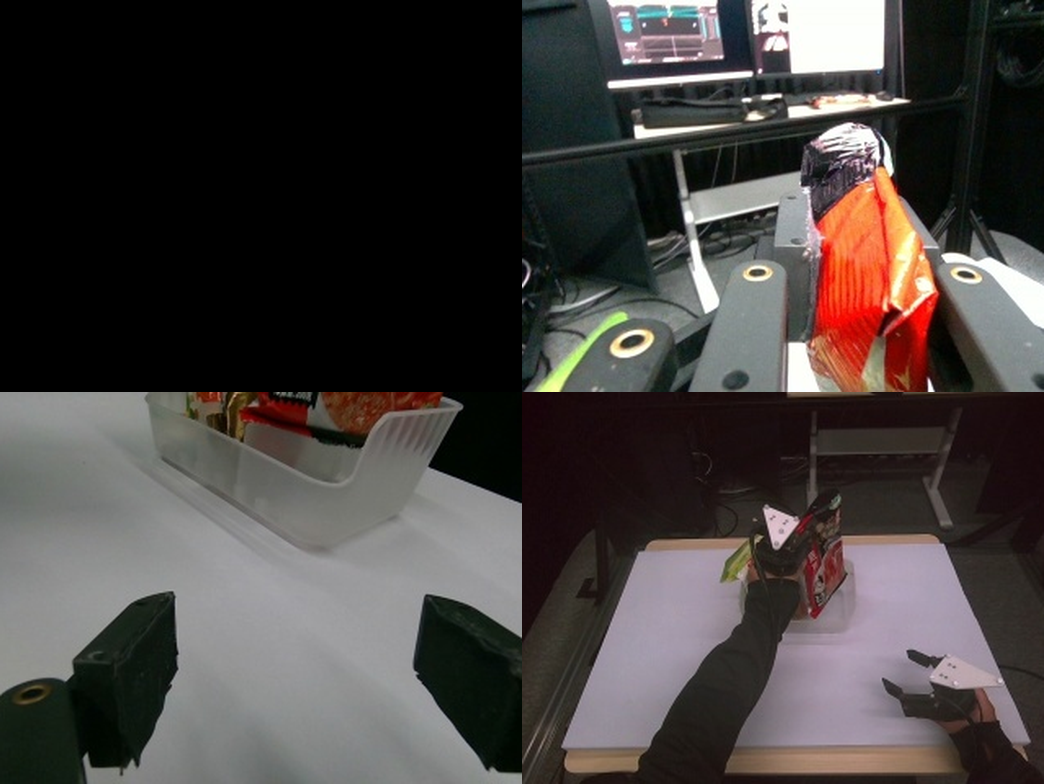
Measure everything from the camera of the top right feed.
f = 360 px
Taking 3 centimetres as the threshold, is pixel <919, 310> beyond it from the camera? Yes
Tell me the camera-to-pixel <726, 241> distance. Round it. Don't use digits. One hundred ninety-five centimetres
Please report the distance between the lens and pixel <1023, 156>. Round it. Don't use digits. One hundred twenty-one centimetres
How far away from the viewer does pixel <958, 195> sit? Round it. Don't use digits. One hundred forty centimetres
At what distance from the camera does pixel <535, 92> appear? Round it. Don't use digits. One hundred twenty-six centimetres
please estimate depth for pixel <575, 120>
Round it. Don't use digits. One hundred twenty-two centimetres
